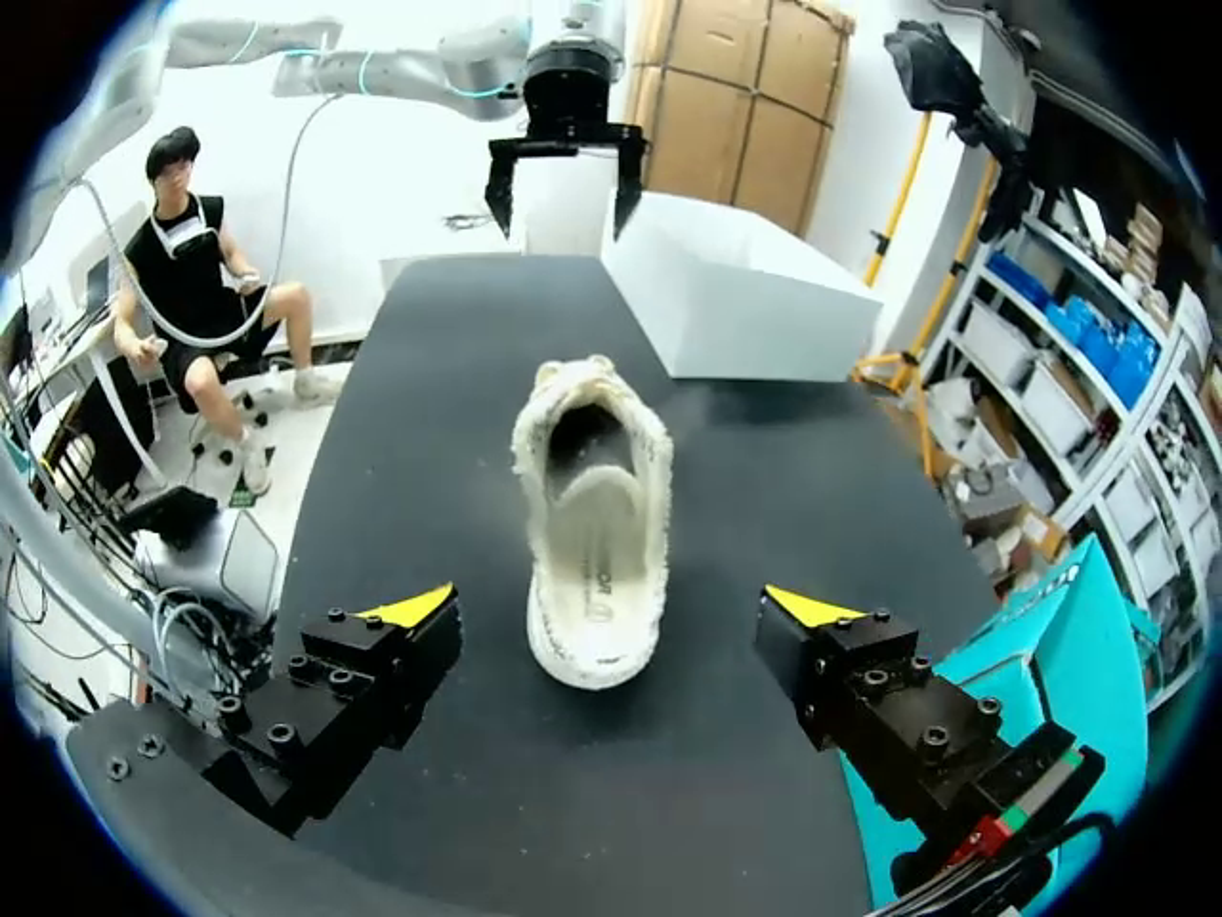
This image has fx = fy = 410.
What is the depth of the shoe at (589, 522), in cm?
22.6
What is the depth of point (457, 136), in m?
1.013
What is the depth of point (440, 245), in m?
1.044
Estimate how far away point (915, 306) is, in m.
1.583
